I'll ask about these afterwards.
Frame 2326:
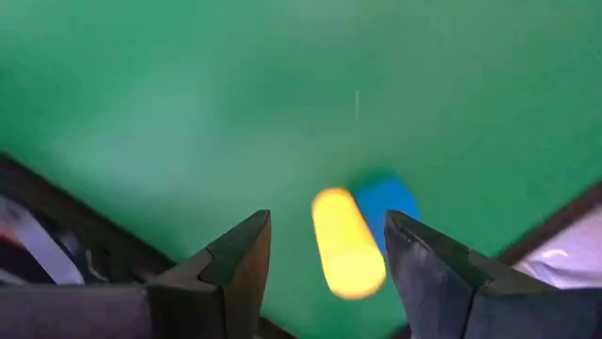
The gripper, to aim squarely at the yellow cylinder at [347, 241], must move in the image down.
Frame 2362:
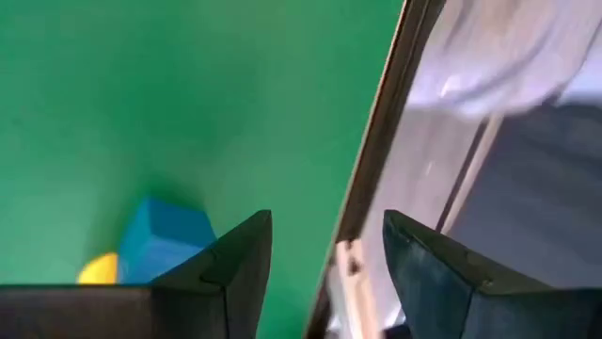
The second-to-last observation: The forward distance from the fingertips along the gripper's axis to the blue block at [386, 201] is 2.7 in.
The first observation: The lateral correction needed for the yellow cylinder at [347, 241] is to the right.
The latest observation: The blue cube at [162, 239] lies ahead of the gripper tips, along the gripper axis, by 0.2 in.
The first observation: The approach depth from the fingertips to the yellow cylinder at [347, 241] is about 1.2 in.
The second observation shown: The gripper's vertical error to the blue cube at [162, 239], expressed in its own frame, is 0.4 in down.
